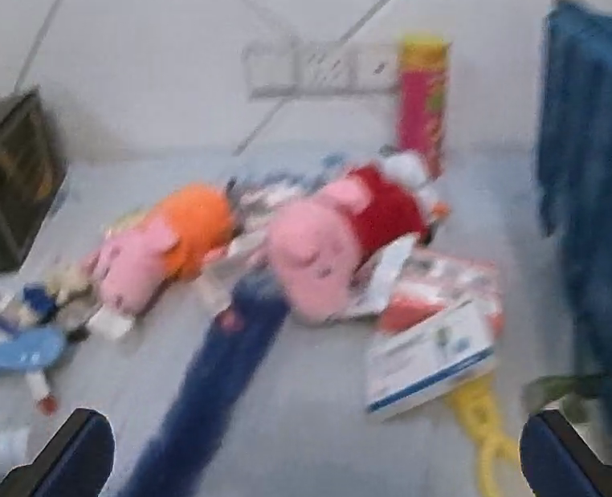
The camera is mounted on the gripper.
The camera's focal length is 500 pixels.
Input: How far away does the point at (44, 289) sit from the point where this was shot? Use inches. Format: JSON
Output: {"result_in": 21.2}
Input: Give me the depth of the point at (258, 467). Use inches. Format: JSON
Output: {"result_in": 15.0}
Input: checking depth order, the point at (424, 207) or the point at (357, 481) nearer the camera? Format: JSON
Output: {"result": "point at (357, 481)"}
